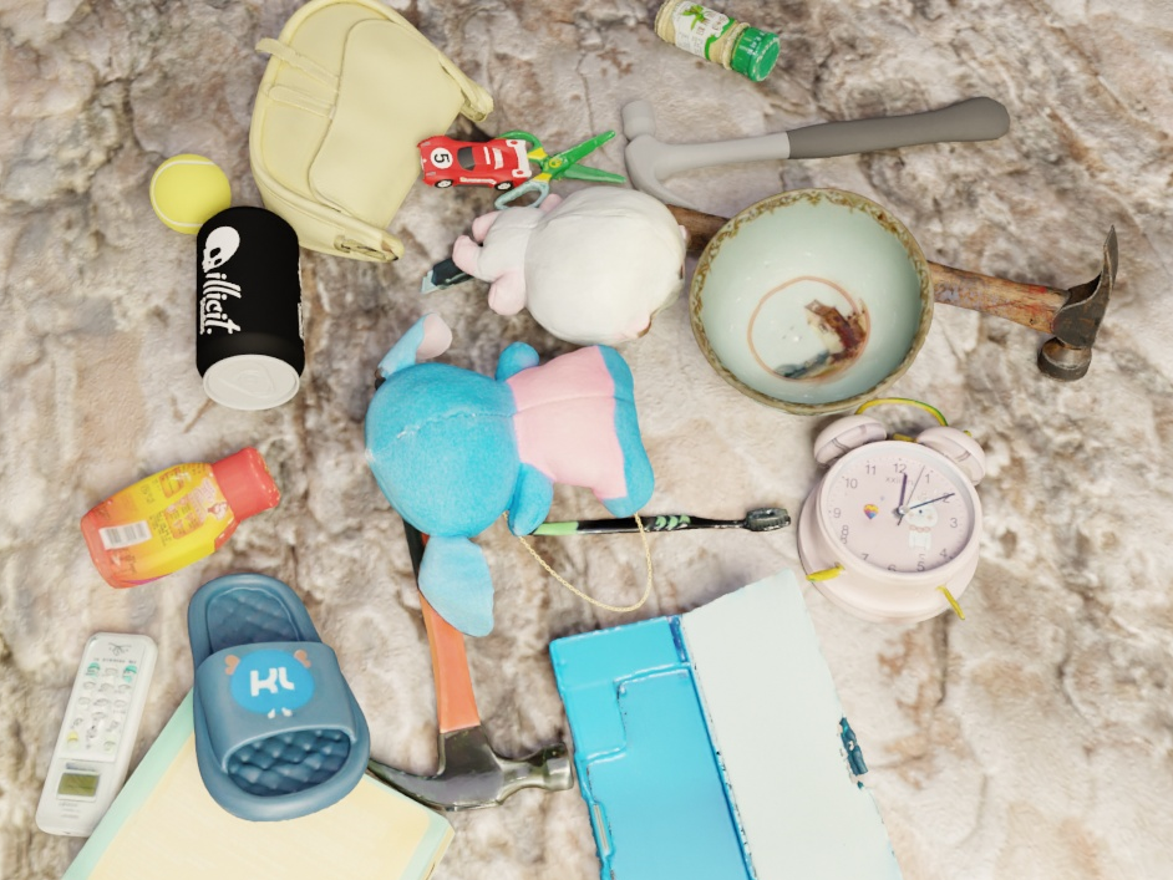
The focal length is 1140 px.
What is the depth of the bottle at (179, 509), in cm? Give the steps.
Opposite edges: (92, 559), (268, 470)
Actual size: about 14.1 cm
Apparent size = sqrt((268 - 92)^2 + (559 - 470)^2) = 197 px
Distance from the camera = focal length * actual size / apparent size = 1140 * 14.1 / 197 = 81.6 cm
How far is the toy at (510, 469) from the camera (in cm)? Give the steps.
Opposite edges: (447, 326), (449, 624)
Actual size: about 19.9 cm
Apparent size = sqrt((449 - 447)^2 + (624 - 326)^2) = 298 px
Distance from the camera = focal length * actual size / apparent size = 1140 * 19.9 / 298 = 76.1 cm
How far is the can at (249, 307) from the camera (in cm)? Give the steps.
Opposite edges: (250, 206), (249, 410)
Actual size: about 15.7 cm
Apparent size = sqrt((250 - 249)^2 + (410 - 206)^2) = 204 px
Distance from the camera = focal length * actual size / apparent size = 1140 * 15.7 / 204 = 87.7 cm
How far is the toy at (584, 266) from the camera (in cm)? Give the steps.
Opposite edges: (451, 256), (686, 256)
Actual size: about 17.7 cm
Apparent size = 686 - 451 = 235 px
Distance from the camera = focal length * actual size / apparent size = 1140 * 17.7 / 235 = 85.9 cm
